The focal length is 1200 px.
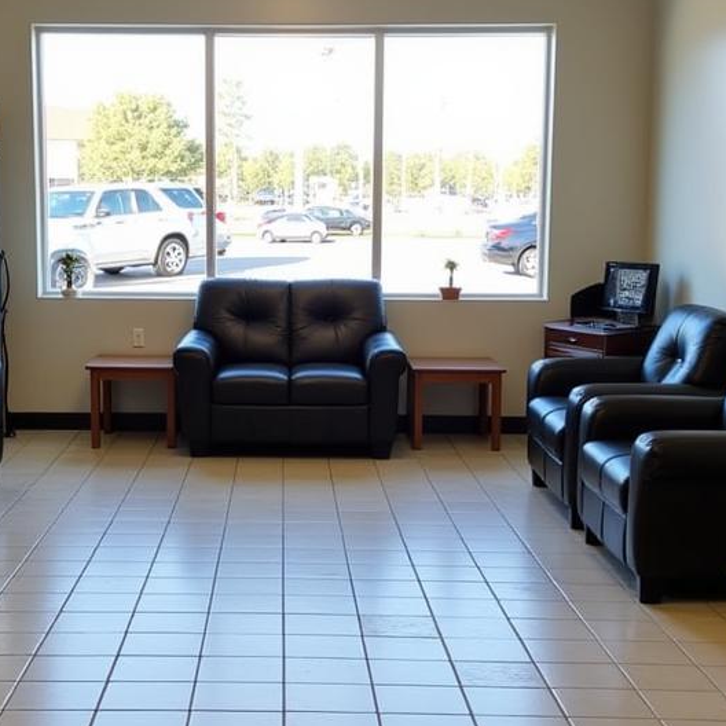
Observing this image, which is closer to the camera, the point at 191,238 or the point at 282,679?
the point at 282,679

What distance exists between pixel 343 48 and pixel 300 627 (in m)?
4.23

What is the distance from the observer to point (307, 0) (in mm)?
6870

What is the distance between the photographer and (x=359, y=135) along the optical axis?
23.5 feet

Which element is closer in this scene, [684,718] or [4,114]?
[684,718]

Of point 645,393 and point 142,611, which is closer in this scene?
point 142,611

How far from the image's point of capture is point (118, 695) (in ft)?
10.7

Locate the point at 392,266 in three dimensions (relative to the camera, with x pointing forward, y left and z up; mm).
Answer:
(7287, -174, 585)

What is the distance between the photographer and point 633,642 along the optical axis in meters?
3.83

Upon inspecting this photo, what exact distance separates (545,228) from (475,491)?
6.64ft

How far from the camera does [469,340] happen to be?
722cm

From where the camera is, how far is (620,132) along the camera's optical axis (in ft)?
23.1

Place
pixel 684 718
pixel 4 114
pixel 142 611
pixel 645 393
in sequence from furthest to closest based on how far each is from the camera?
pixel 4 114
pixel 645 393
pixel 142 611
pixel 684 718

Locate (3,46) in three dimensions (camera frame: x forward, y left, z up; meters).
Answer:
(6.79, 2.07, 1.82)

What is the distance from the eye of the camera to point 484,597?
4.22 meters

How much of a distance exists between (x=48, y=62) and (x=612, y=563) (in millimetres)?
4394

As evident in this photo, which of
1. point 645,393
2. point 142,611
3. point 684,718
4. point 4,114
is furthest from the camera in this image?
point 4,114

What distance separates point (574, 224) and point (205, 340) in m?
2.26

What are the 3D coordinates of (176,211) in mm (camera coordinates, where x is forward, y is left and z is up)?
(7164, 1122, 913)

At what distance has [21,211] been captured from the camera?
6947 millimetres

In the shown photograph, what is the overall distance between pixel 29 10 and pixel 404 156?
2.33 metres

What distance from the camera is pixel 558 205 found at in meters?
7.07

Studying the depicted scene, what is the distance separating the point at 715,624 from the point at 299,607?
138cm
